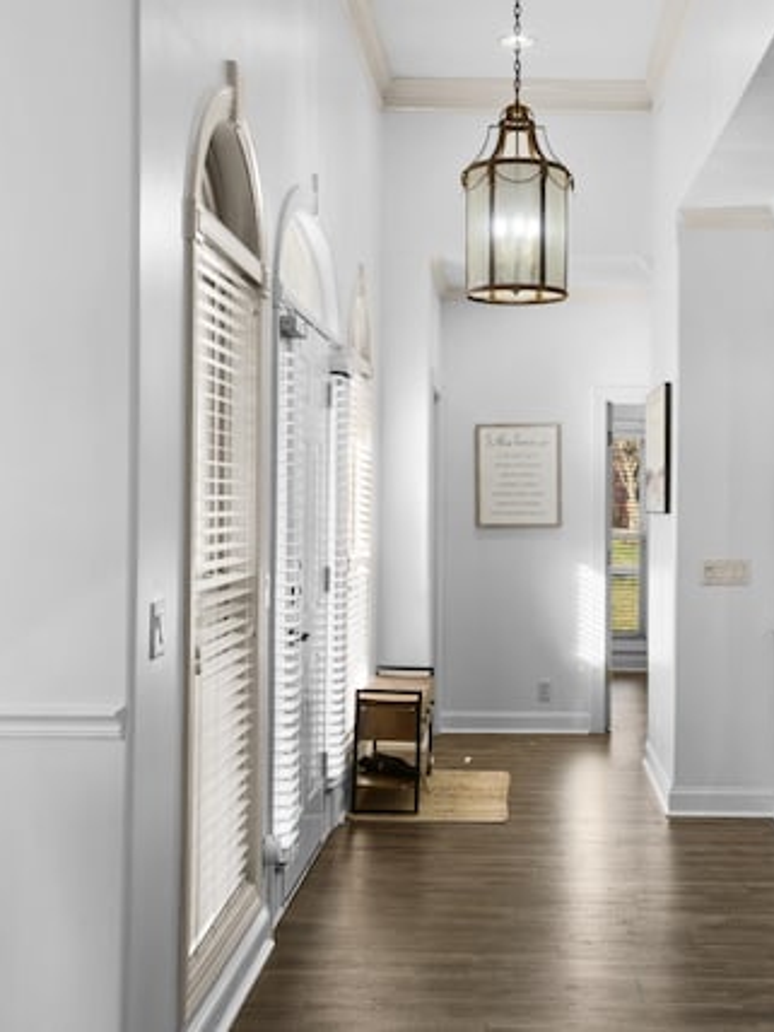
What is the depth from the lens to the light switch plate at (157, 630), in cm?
264.1
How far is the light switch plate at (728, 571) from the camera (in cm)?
580.9
